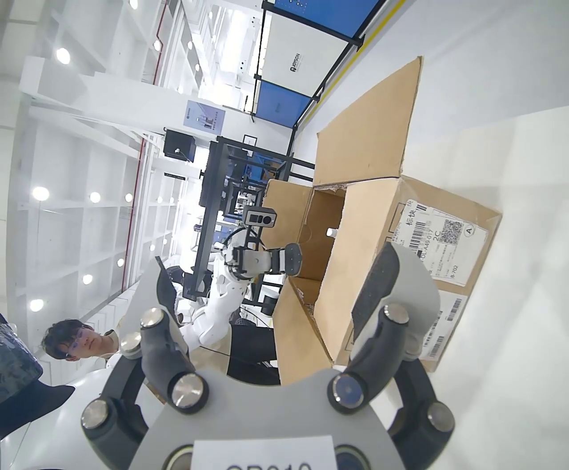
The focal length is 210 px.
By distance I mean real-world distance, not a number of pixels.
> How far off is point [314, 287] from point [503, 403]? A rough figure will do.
32 cm
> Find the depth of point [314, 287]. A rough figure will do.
47 cm
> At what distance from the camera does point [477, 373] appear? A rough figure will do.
24 cm
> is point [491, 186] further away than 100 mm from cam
yes
